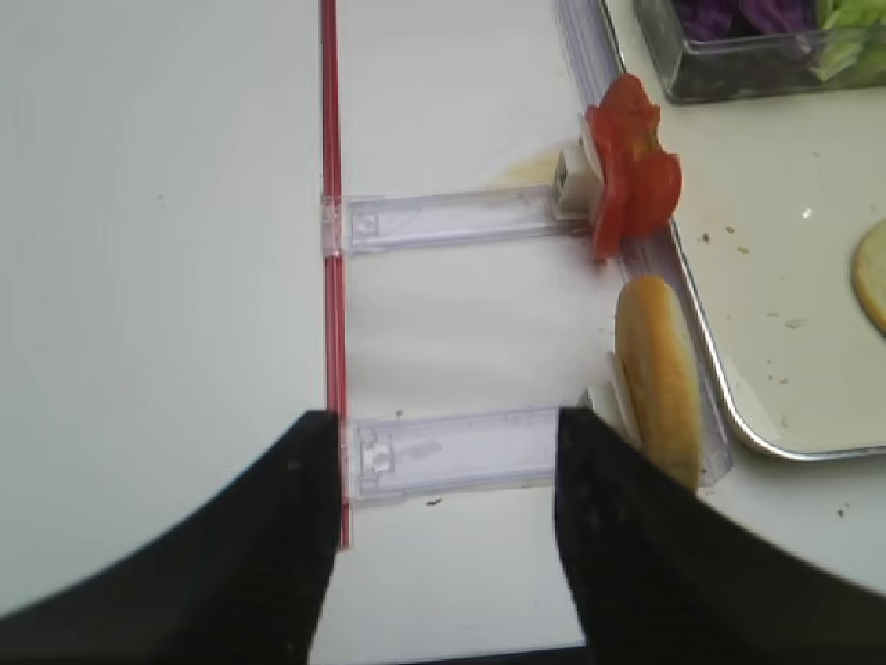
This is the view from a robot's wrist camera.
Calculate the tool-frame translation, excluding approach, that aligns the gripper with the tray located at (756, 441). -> The alignment correction needed for the tray located at (756, 441) in the end effector's frame is 13.9 cm to the right and 9.8 cm down.
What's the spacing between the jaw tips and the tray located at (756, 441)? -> The distance separating the tray located at (756, 441) from the fingertips is 23.0 cm.
